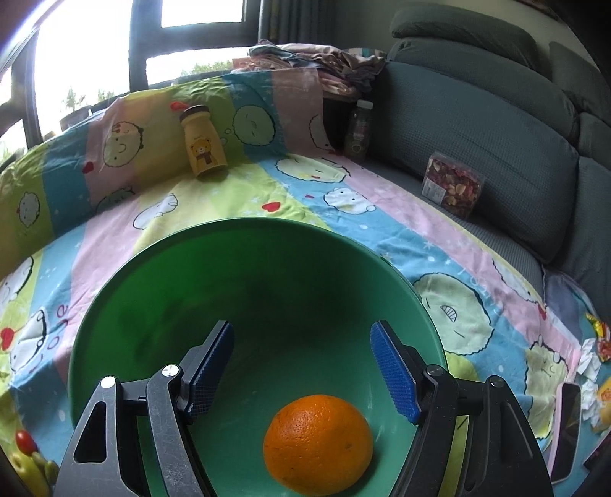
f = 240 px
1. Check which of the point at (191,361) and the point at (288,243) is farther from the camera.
The point at (288,243)
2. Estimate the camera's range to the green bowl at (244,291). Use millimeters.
Around 177 mm
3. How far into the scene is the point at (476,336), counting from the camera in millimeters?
Around 186 mm
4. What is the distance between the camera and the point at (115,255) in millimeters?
Around 231 mm
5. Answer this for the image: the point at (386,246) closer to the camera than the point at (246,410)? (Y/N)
N
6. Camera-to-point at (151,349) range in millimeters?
Around 129 mm
